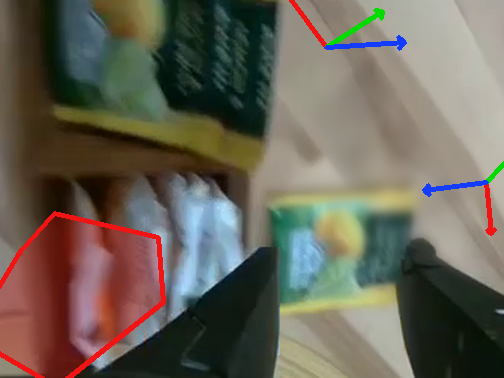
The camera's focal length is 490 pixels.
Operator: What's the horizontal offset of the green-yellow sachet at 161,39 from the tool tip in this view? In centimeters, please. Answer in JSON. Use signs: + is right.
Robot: {"right_cm": -6}
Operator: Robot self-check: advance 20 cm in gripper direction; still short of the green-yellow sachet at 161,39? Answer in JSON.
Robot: {"answer": false}
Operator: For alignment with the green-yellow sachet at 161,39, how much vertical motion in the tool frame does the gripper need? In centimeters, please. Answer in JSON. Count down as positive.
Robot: {"down_cm": -5}
